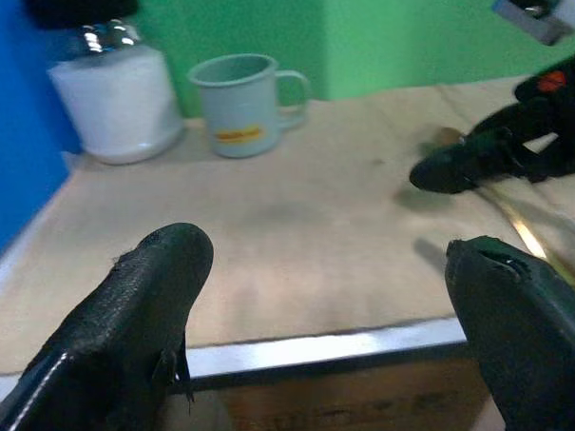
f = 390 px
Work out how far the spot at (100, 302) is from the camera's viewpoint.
6.4 cm
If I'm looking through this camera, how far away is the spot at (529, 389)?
6.7 cm
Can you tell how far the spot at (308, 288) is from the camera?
25.5 cm
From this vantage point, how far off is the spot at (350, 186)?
33.7 cm
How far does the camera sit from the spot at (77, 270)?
28.9 cm
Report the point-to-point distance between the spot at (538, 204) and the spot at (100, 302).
32.2 cm
